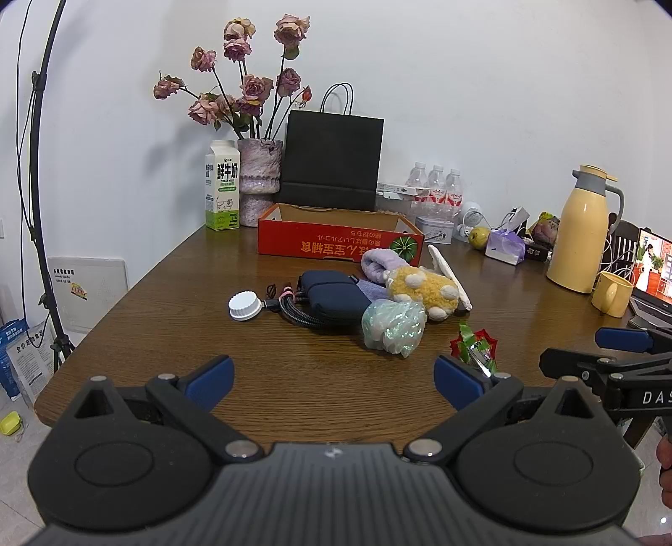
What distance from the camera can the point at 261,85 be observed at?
600 mm

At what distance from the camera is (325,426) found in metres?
0.232

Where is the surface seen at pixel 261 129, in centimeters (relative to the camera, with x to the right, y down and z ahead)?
(-21.2, -43.6, 81.8)

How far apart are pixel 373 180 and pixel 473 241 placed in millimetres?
338

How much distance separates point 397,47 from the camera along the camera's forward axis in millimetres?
755

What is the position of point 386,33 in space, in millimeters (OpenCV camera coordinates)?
(162, -759, 735)

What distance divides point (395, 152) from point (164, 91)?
2.236ft

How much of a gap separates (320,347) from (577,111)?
136.6 cm

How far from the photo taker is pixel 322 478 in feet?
0.165

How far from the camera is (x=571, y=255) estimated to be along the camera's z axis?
59.1cm

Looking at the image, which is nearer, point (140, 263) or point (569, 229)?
point (569, 229)

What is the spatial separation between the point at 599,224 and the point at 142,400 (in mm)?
847

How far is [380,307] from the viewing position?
12.80 inches

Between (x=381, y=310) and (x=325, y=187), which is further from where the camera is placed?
(x=325, y=187)

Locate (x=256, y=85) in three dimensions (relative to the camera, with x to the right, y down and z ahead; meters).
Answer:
(-0.176, -0.441, 0.593)

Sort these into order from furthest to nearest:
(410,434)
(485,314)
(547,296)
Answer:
1. (547,296)
2. (485,314)
3. (410,434)

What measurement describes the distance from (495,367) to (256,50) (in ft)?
3.208

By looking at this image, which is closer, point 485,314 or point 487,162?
point 485,314

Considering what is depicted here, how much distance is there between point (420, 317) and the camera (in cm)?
31.8

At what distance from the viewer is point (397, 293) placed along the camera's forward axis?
397mm

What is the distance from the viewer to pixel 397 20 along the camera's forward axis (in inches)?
28.16

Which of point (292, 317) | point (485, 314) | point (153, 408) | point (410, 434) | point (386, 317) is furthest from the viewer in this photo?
point (485, 314)

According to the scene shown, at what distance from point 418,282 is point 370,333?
11.1 cm
